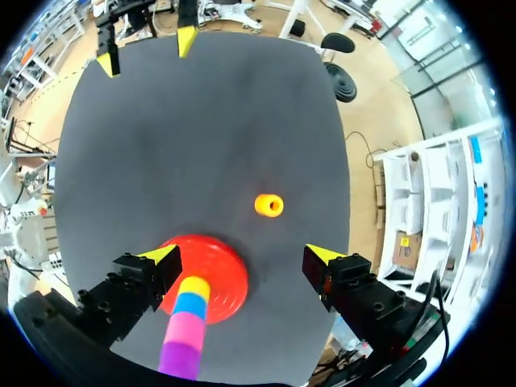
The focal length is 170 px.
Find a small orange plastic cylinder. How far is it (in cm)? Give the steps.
Position in the image: (269, 205)
Edge pixels: (267, 216), (270, 195)
Size in pixels = sqrt((270 - 267)**2 + (216 - 195)**2) = 21 px
Physical size ~ 2.9 cm
Distance from the camera = focal length * physical size / size in pixels = 170 * 2.9 / 21 = 23.5 cm
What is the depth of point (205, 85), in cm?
27.3
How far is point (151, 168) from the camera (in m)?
0.250
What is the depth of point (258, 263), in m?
0.266
